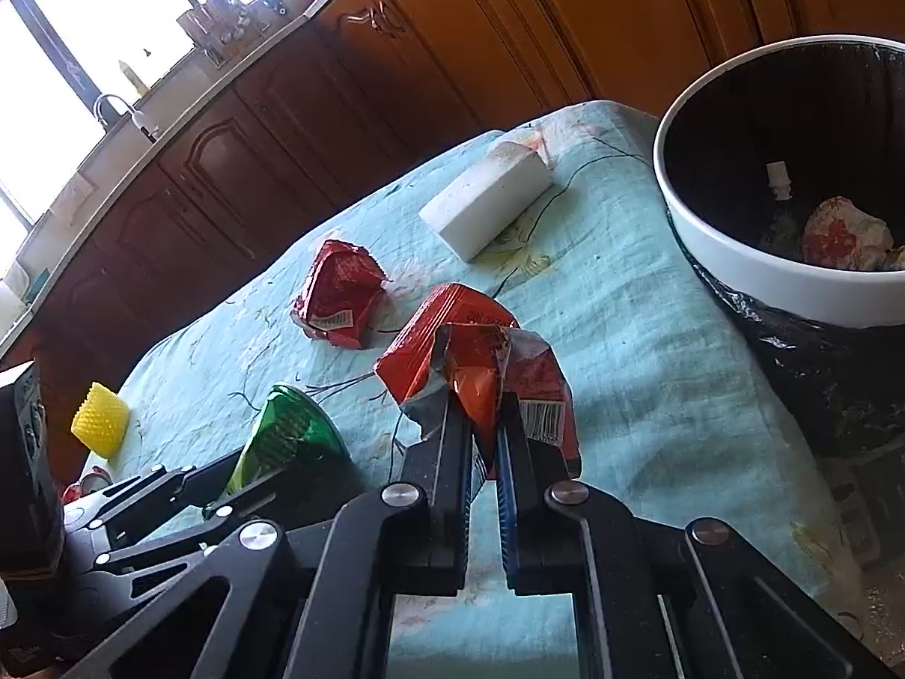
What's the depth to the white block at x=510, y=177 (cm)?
It's 27.2 cm away.
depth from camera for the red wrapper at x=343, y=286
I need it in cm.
The red wrapper at x=343, y=286 sits about 29.7 cm away.
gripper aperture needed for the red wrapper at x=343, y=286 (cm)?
Best guess: 4.8 cm.
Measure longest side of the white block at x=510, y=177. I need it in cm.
I'd guess 7.8 cm.
